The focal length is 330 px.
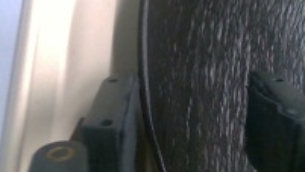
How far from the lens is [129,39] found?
0.405ft

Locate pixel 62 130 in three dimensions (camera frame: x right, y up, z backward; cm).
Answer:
(-2.9, -1.4, -10.8)

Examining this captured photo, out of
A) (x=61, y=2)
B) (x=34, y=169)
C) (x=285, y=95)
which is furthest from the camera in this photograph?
(x=61, y=2)

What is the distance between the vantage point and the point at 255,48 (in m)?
0.179

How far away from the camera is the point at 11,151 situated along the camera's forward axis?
96mm

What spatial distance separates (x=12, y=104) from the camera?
0.098 meters

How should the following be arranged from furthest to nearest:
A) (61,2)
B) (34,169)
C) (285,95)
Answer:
(61,2) > (285,95) > (34,169)

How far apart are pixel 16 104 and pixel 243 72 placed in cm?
11.3

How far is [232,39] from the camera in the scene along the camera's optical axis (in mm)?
164

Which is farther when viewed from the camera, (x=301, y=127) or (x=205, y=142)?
(x=205, y=142)

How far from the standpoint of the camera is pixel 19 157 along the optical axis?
9.6cm

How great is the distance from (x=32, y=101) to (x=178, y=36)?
54mm

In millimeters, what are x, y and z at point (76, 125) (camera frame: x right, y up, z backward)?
(-25, -13, -111)

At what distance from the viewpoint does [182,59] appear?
0.120 meters

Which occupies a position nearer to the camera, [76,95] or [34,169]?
[34,169]

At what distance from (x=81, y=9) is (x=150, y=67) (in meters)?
0.036

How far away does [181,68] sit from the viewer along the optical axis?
0.118 meters

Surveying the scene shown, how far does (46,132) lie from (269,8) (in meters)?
0.149

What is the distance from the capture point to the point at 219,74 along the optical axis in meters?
0.148

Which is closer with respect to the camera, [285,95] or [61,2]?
[285,95]

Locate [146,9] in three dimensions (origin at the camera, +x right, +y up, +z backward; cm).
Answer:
(-0.2, 2.5, -10.8)

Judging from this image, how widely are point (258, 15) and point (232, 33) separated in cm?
3.1

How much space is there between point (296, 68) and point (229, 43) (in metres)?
0.076
